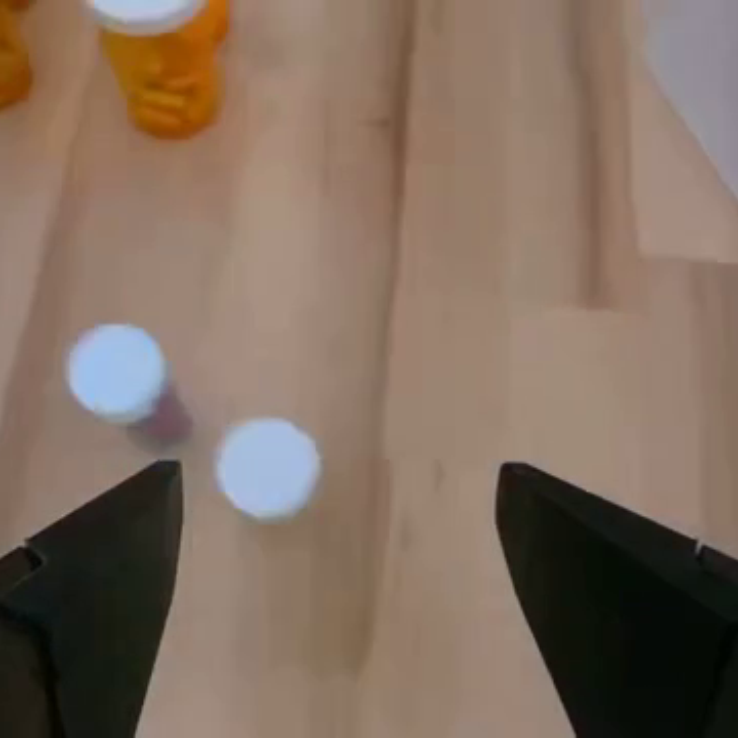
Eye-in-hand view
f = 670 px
Q: Can the hand, opened 0.04 m, get around the white cap at <265, 462>? (yes/no)
A: yes
Q: Camera-to-white cap at <265, 462> range? A rough figure will do.
A: 0.17 m
